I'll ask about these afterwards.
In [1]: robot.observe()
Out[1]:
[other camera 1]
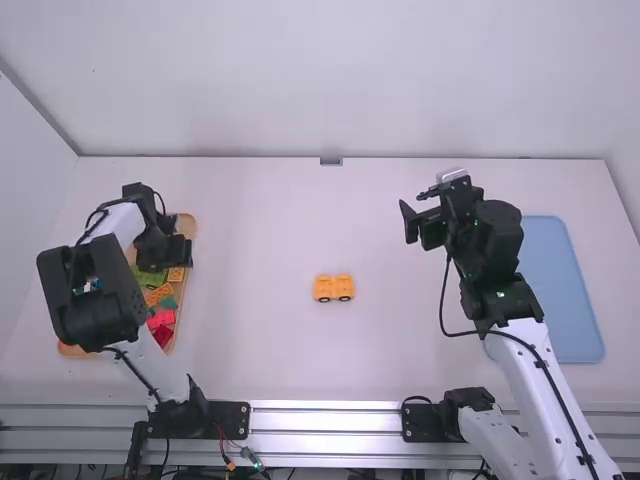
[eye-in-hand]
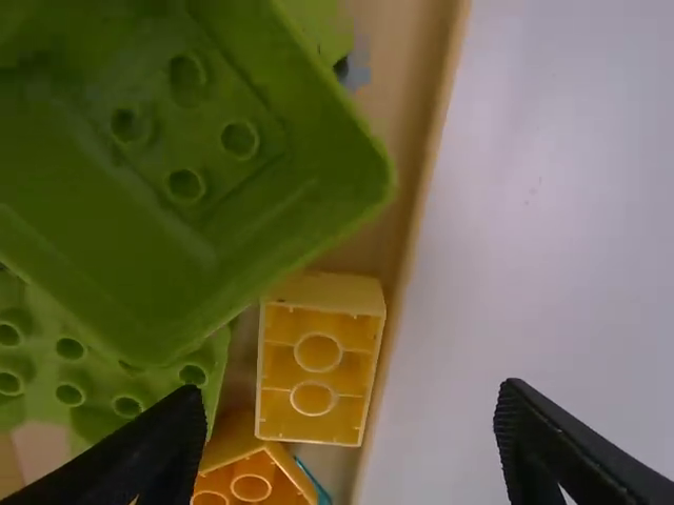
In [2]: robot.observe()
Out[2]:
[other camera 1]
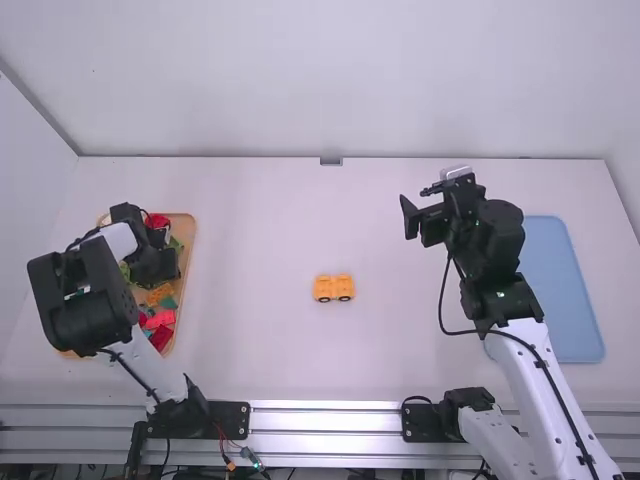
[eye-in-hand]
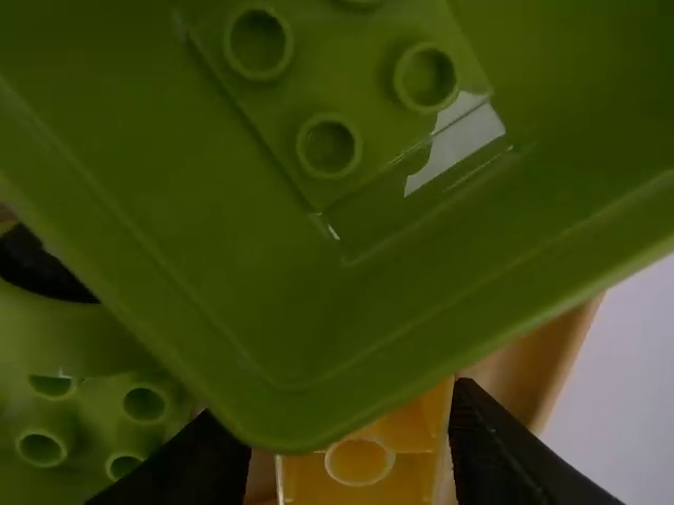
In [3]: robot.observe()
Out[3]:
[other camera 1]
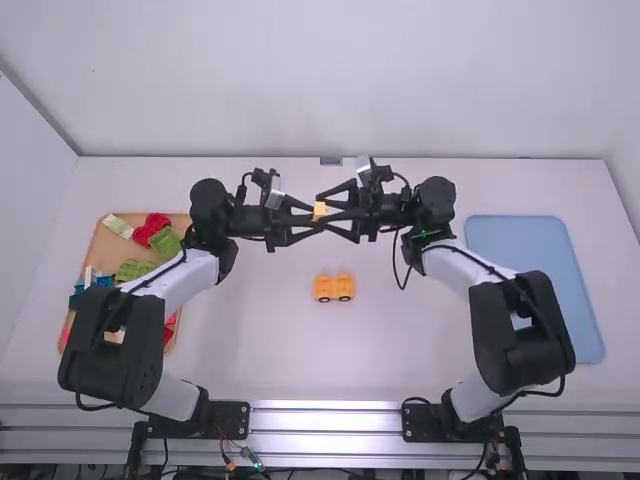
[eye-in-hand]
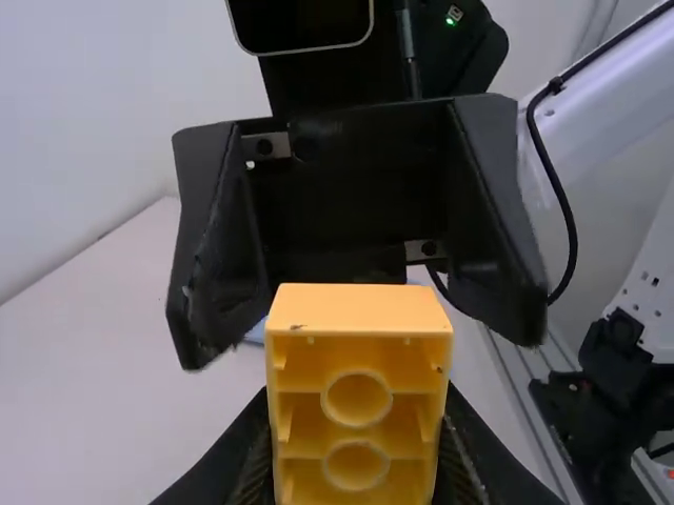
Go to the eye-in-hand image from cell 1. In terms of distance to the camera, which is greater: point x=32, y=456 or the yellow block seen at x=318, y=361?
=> point x=32, y=456
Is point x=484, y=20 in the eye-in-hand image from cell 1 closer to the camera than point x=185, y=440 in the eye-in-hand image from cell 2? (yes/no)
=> no
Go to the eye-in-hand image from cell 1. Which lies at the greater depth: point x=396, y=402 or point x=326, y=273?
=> point x=396, y=402
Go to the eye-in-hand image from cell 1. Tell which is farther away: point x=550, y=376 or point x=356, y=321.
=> point x=550, y=376
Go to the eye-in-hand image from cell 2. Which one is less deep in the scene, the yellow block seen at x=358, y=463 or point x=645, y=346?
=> yellow block seen at x=358, y=463
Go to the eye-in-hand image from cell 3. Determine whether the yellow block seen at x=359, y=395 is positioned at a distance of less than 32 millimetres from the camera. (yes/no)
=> no
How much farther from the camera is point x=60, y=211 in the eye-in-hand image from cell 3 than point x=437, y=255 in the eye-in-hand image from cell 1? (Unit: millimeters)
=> 472
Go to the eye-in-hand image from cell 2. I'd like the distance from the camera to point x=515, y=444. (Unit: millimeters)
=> 64
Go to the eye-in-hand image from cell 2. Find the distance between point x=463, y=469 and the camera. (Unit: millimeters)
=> 80
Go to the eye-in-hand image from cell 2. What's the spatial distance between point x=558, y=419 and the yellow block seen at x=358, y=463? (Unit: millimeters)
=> 63
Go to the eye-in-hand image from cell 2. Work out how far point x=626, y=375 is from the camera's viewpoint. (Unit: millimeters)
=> 106
